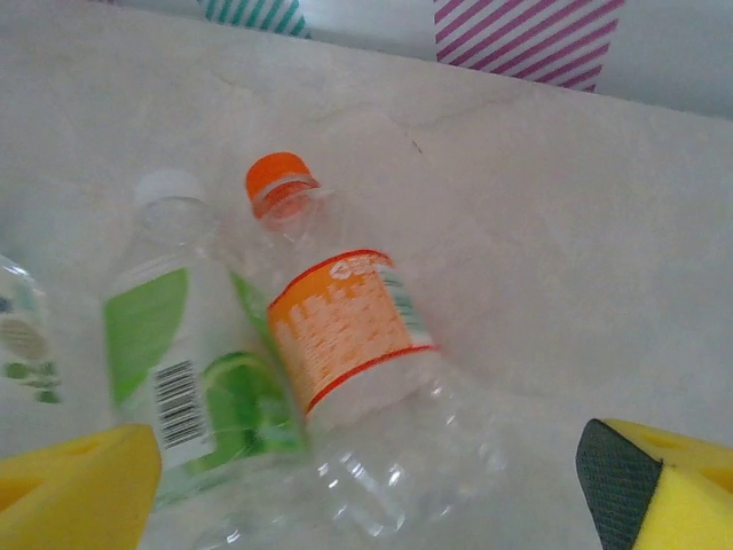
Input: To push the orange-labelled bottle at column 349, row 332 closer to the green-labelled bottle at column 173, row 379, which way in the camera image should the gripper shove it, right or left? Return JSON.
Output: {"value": "left"}
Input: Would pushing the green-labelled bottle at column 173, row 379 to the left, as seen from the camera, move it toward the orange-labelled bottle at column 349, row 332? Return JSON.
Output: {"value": "no"}
